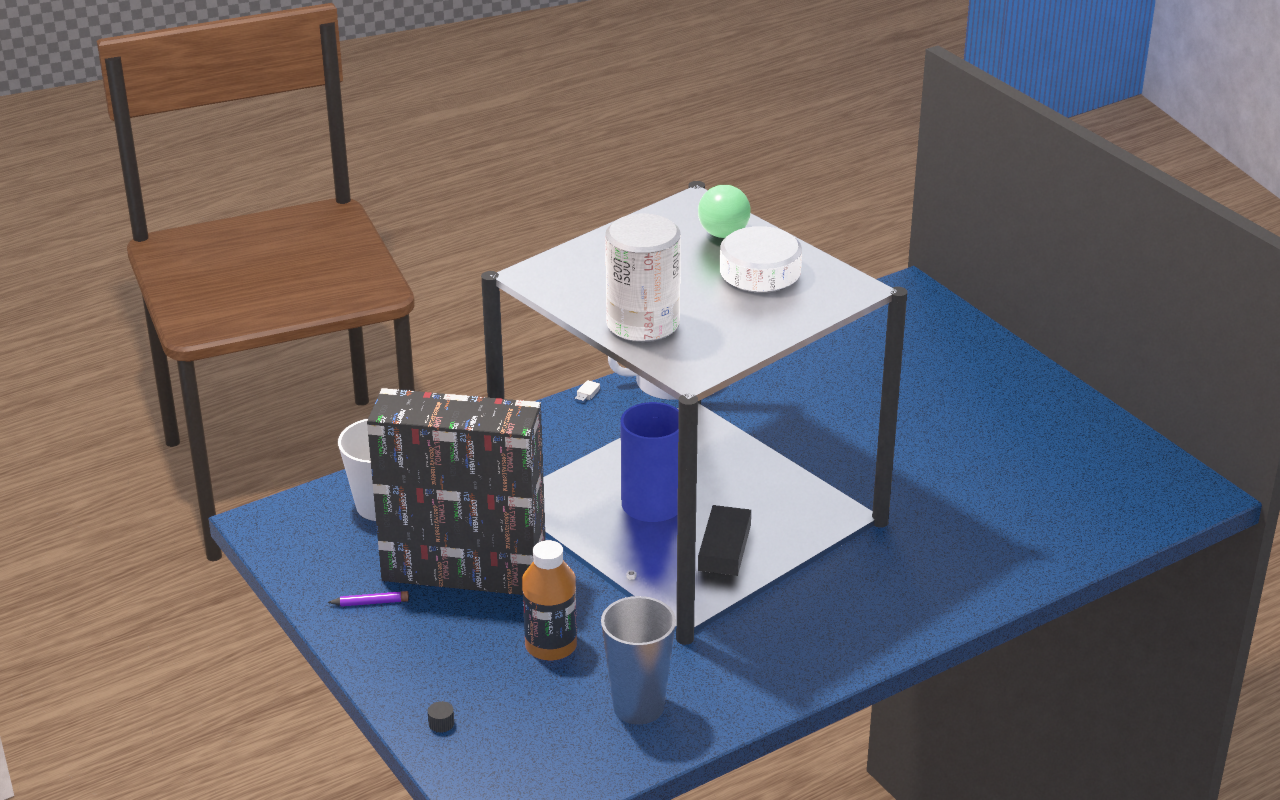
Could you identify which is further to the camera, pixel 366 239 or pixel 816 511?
pixel 366 239

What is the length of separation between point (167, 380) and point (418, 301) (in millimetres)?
694

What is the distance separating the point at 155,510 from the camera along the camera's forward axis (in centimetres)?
392.0

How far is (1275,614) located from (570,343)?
152.7cm

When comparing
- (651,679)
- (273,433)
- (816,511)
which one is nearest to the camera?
(651,679)

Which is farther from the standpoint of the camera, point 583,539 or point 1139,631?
point 1139,631

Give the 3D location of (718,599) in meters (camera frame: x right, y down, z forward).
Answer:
(0.083, 0.212, 2.229)

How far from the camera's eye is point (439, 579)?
2.25m

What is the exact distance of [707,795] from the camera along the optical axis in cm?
331.1

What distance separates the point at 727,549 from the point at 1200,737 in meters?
0.74

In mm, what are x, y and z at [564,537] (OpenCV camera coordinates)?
(-83, 152, 2316)

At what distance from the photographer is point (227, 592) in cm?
372.3

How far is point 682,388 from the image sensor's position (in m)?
2.03

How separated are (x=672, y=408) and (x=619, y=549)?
16.7cm

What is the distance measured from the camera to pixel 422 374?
4.29 m

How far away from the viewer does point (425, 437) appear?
7.046 ft

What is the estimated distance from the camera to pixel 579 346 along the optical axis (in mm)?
4379
